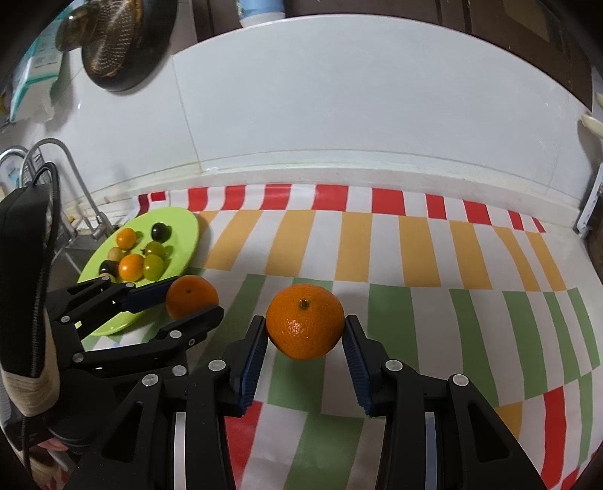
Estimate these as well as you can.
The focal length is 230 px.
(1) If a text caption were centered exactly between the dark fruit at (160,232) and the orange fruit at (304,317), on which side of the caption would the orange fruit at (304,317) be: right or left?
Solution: Right.
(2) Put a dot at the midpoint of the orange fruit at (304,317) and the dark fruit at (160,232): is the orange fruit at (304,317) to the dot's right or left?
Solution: Right.
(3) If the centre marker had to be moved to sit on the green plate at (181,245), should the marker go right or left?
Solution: Left.
